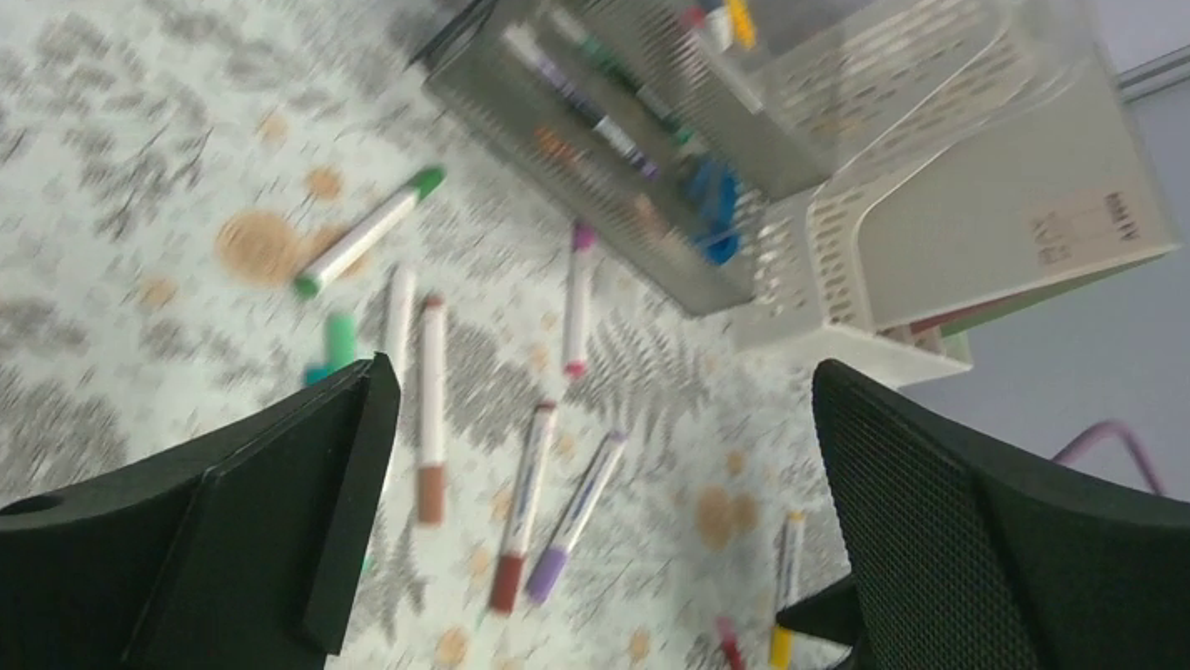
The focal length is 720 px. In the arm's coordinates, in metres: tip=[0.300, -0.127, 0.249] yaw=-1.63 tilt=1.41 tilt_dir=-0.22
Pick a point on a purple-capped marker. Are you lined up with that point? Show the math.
Purple-capped marker: pixel (551, 565)
Spot straight below the gripper: (199, 502)
Error right in the picture ~ 0.192 m
Error up in the picture ~ -0.012 m
Picture right, in the arm's axes = (cos(yaw), sin(yaw)) = (cos(-1.63), sin(-1.63)) = (-0.059, -0.998)
Picture up, in the arm's axes = (-sin(yaw), cos(yaw)) = (0.998, -0.059)
Move = error right * picture right + error up * picture up = 0.192 * (-0.059, -0.998) + (-0.012) * (0.998, -0.059) = (-0.023, -0.191) m
Goal = tip + move = (0.300, -0.127) + (-0.023, -0.191) = (0.277, -0.318) m
Distance to move = sqrt((-0.023)**2 + (-0.191)**2) = 0.192 m
Lined up (within 0.02 m)? 0.192 >= 0.02, so no
